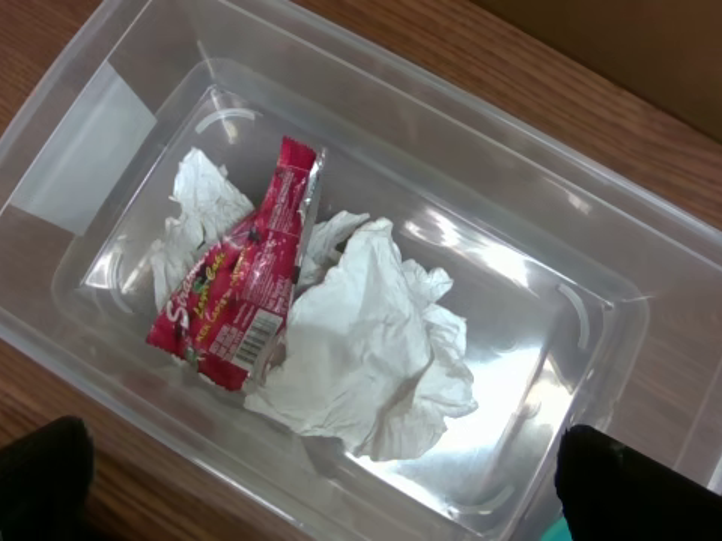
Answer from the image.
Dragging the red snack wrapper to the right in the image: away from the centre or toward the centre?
Toward the centre.
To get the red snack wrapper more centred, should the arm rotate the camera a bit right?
No.
